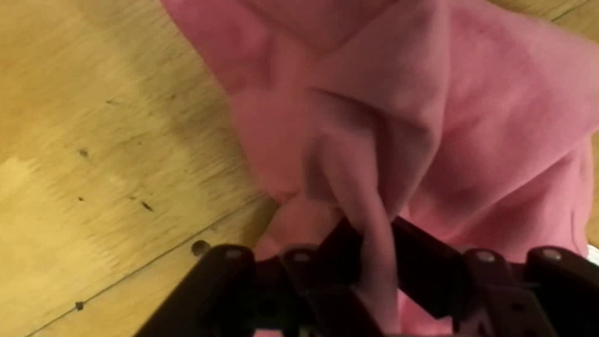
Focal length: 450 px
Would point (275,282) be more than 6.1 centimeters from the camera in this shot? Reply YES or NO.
YES
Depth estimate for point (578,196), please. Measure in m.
approximately 0.199 meters
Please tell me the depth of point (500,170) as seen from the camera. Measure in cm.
approximately 18.0 centimeters
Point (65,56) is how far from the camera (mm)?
approximately 192 millimeters
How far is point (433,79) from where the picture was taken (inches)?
approximately 5.9 inches
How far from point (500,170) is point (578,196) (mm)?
approximately 47 millimeters
